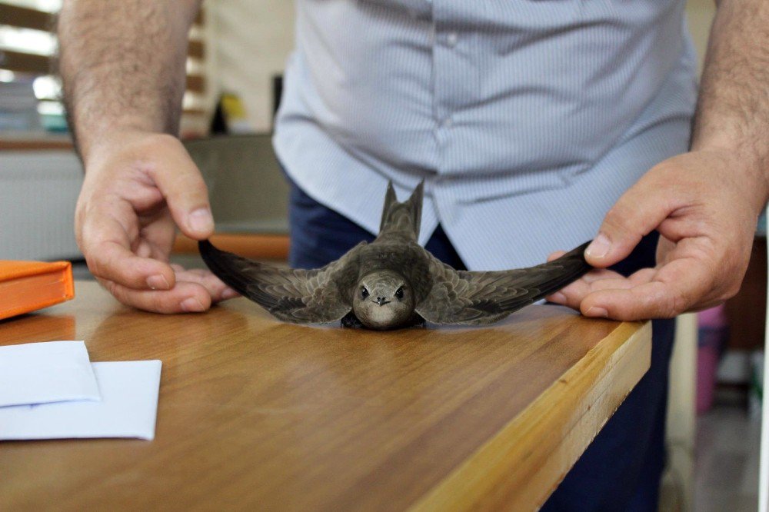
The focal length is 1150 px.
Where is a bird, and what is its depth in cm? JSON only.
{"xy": [392, 281], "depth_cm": 103.8}
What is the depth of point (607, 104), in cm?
128.4
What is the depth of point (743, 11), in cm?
123.9
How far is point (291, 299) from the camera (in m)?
1.051
